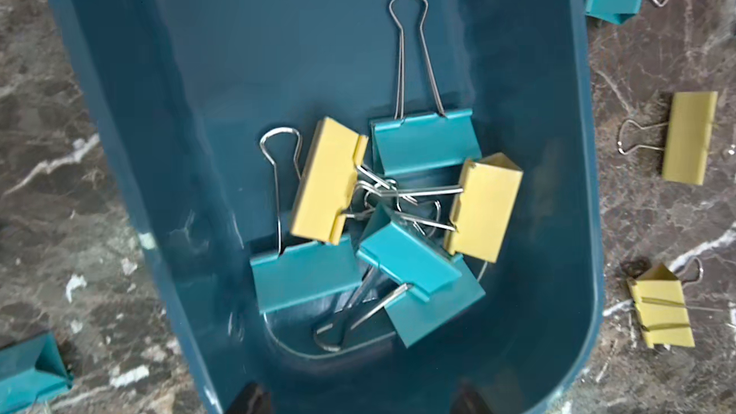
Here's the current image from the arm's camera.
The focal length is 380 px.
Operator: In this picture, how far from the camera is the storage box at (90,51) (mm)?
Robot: 108 millimetres.
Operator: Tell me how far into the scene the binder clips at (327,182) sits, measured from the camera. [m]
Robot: 0.172 metres.
